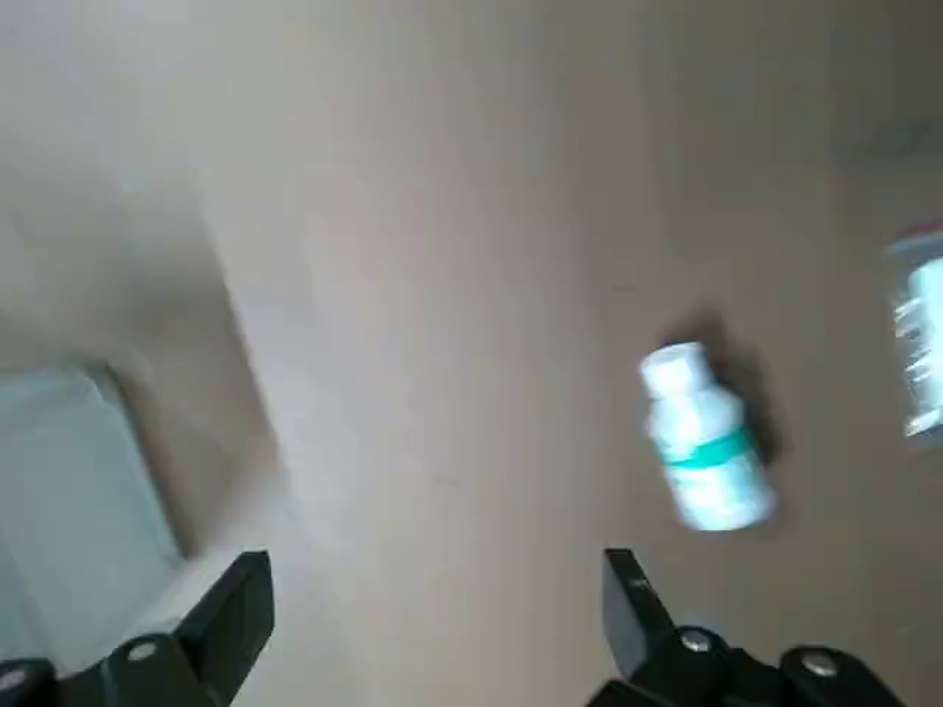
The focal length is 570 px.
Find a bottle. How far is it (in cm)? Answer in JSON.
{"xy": [699, 430], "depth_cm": 30.0}
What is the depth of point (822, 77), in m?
0.285
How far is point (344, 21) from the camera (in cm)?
30.2
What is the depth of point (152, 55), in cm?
31.7
